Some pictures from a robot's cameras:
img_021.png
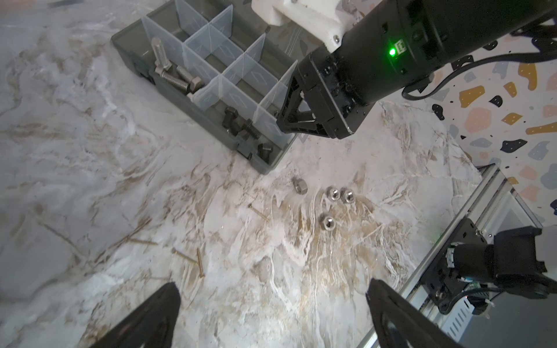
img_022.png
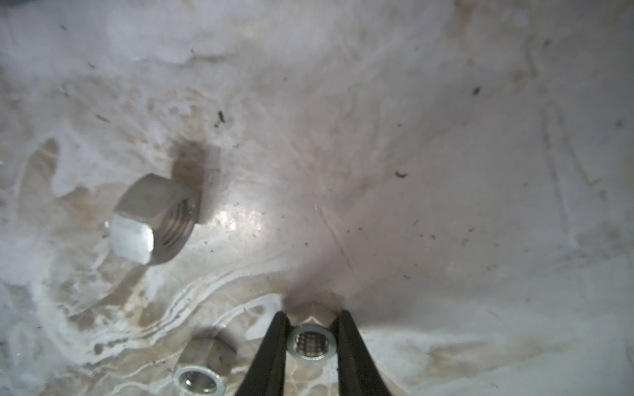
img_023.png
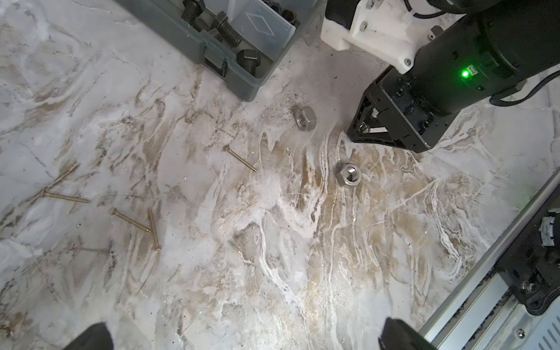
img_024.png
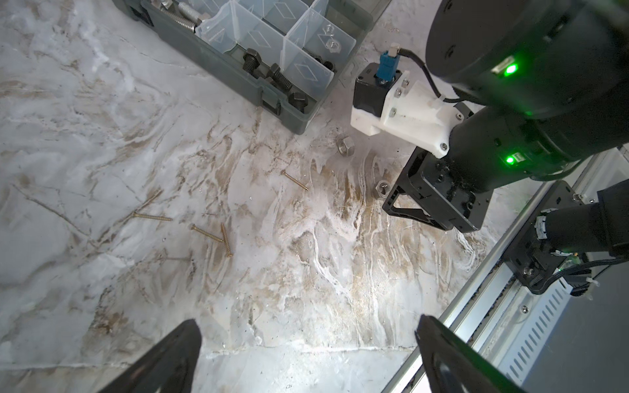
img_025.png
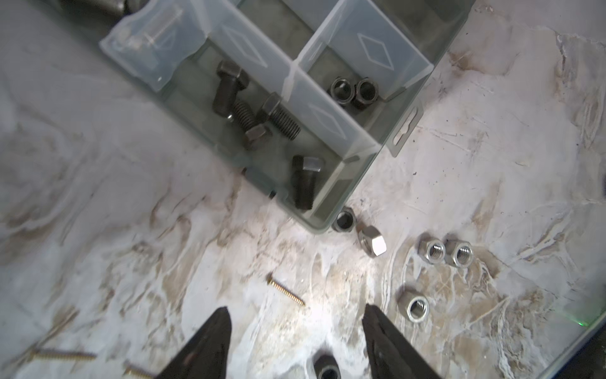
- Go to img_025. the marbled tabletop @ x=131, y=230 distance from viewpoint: 16.5 cm
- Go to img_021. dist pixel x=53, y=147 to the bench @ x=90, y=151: 4.3 cm
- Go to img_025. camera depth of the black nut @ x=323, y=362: 18.9 cm
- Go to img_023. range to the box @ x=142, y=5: 26.2 cm
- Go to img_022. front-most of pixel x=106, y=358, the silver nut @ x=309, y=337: the silver nut @ x=309, y=337
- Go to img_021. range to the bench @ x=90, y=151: 28.3 cm
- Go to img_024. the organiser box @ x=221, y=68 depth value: 27.3 cm
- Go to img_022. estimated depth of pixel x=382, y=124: 6.8 cm
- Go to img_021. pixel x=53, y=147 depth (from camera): 27.2 cm
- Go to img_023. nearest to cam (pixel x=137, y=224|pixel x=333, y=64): pixel x=137, y=224
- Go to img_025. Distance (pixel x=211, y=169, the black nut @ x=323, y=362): 18.3 cm
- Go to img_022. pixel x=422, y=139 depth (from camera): 6.8 cm
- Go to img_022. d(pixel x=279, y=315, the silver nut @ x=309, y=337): 1.6 cm
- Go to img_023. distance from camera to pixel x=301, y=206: 30.1 cm
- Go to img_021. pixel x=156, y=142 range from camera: 31.0 cm
